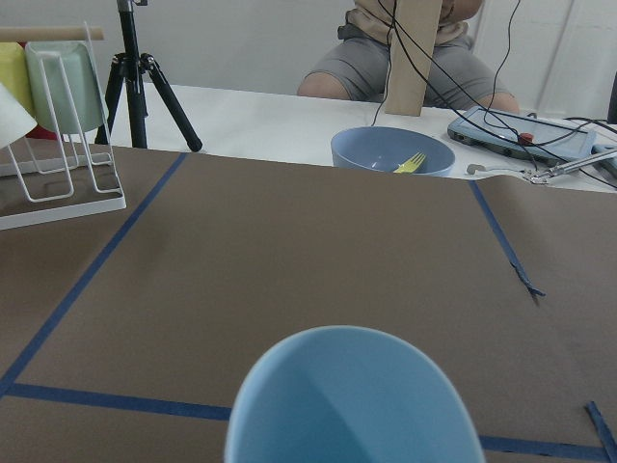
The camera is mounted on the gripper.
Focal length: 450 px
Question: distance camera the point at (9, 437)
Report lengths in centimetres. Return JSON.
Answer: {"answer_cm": 26.8}

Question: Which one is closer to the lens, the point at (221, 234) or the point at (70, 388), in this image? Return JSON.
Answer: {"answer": "point at (70, 388)"}

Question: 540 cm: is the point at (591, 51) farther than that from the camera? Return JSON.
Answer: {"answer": false}

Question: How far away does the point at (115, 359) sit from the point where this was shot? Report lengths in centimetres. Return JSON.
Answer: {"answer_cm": 32.3}

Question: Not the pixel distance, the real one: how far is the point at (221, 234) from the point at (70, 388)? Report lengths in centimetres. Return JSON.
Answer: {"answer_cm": 20.7}

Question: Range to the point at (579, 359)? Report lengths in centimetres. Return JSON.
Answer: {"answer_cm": 35.4}

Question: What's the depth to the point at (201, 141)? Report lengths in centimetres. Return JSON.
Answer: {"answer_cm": 93.2}

